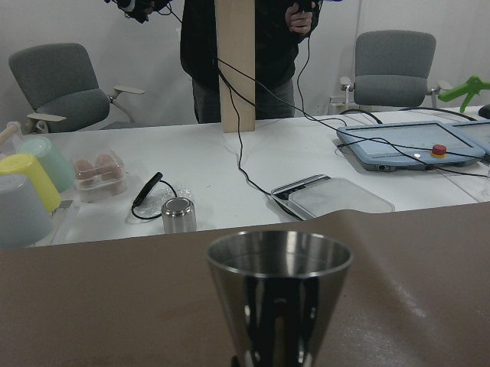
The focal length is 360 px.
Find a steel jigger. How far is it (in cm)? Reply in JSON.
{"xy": [279, 291], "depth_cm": 18.0}
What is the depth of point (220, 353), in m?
0.311
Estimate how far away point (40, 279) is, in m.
0.390
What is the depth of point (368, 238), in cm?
44.1
